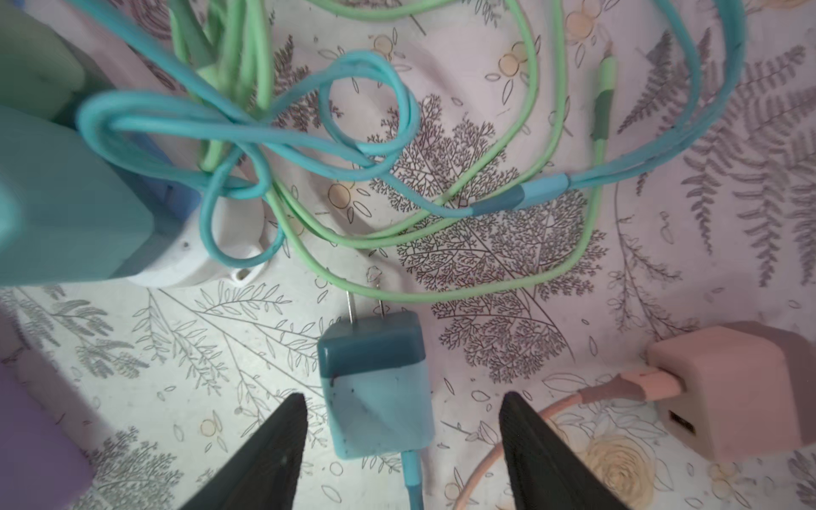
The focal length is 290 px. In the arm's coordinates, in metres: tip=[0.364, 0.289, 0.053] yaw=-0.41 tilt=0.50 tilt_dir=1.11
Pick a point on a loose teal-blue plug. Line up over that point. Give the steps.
Loose teal-blue plug: pixel (377, 383)
Where the gripper would land: (404, 395)
Gap right in the picture ≈ -0.011 m
Gap up in the picture ≈ 0.004 m
Picture right, in the arm's axes = (cos(yaw), sin(yaw)) = (cos(-0.41), sin(-0.41)) = (0.917, -0.399)
Picture up, in the arm's axes = (-sin(yaw), cos(yaw)) = (0.399, 0.917)
Move = gap right × picture right + gap up × picture up = -0.011 × (0.917, -0.399) + 0.004 × (0.399, 0.917) = (-0.008, 0.008) m
Goal = tip + move = (0.364, 0.289) + (-0.008, 0.008) = (0.356, 0.297) m
Distance to move = √((-0.008)² + 0.008²) = 0.011 m
Lined up before moving (within 0.02 m)? 0.011 < 0.02, so yes
